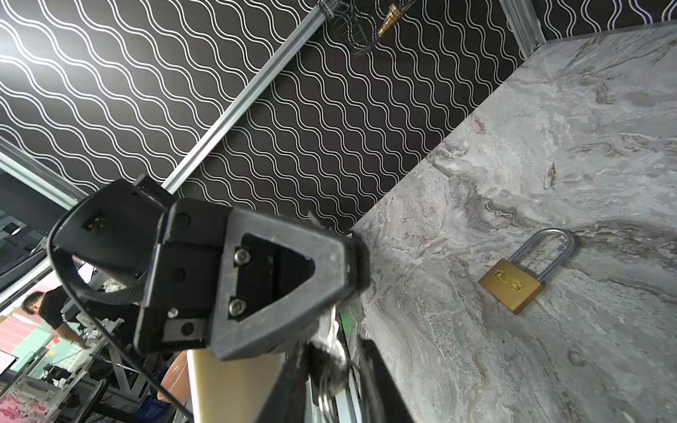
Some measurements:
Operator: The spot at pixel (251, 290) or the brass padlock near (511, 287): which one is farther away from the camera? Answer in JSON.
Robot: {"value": "brass padlock near (511, 287)"}
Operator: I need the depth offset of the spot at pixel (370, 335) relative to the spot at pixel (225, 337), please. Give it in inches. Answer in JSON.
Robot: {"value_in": 13.1}
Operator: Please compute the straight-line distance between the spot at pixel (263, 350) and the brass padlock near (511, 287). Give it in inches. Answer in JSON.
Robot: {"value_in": 12.8}
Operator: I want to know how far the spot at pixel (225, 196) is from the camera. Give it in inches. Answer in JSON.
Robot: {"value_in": 26.2}
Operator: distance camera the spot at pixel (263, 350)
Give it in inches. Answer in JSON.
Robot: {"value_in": 4.5}
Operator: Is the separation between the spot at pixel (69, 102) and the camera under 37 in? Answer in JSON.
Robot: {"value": true}
